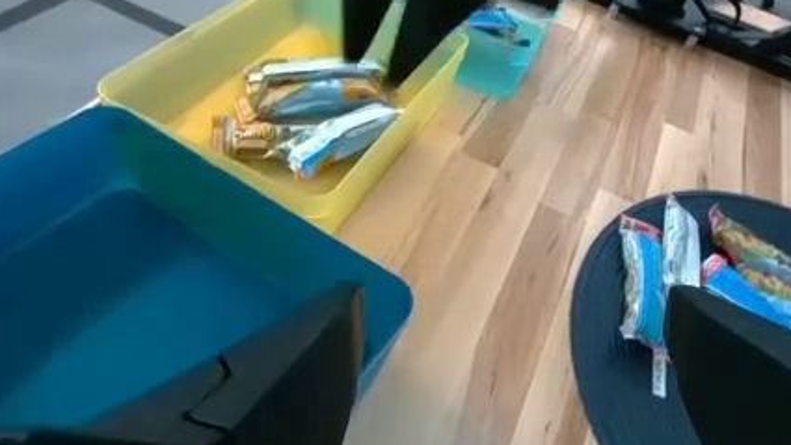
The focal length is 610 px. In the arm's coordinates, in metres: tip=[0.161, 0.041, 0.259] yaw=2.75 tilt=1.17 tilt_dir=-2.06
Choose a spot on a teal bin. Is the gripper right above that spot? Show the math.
Teal bin: pixel (93, 261)
Going straight down, the gripper lands: below the image
Gap right in the image ~ -0.209 m
Gap up in the image ~ 0.192 m
Image right, in the arm's axes = (cos(yaw), sin(yaw)) = (cos(2.75), sin(2.75)) = (-0.924, 0.382)
Image up, in the arm's axes = (-sin(yaw), cos(yaw)) = (-0.382, -0.924)
Move = gap right * image right + gap up * image up = -0.209 * (-0.924, 0.382) + 0.192 * (-0.382, -0.924) = (0.120, -0.257) m
New position = tip + move = (0.161, 0.041) + (0.120, -0.257) = (0.281, -0.216) m
Distance to move = sqrt(0.120**2 + (-0.257)**2) = 0.284 m
Lined up (within 0.02 m)? 0.284 >= 0.02, so no
